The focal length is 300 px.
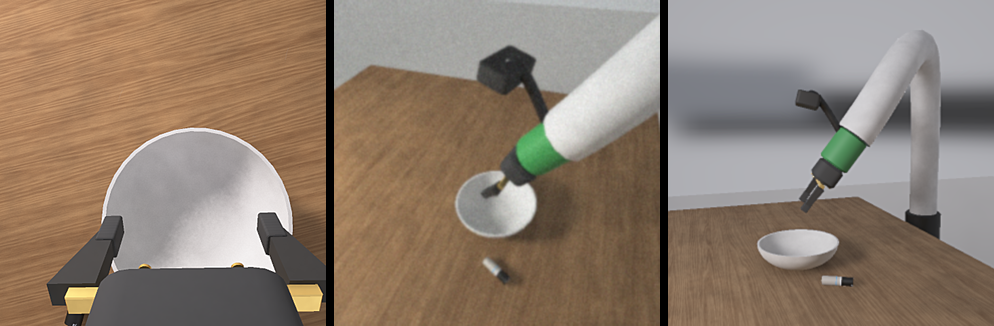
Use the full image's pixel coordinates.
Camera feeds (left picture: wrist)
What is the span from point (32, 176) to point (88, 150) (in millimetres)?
59

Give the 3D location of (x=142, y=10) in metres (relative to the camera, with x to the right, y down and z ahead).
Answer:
(-0.022, -0.166, 0.334)

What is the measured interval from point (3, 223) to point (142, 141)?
15.1 centimetres

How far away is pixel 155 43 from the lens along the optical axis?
32.3cm

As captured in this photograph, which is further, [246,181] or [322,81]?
[322,81]

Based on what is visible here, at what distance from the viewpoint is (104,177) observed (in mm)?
294

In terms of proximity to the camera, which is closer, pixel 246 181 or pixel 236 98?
pixel 246 181

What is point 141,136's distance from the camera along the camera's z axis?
30.0cm

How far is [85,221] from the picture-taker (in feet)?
0.937

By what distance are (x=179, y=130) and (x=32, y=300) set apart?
0.197 meters

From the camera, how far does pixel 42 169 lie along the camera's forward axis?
30.3cm

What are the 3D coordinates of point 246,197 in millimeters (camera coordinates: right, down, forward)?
(74, 30, 265)

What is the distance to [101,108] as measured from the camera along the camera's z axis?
0.311 meters

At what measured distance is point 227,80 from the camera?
304 millimetres

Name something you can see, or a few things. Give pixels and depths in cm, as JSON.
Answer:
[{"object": "bowl", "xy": [195, 202], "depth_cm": 27.5}]

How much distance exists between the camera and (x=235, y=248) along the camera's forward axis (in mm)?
260

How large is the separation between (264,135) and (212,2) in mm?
159
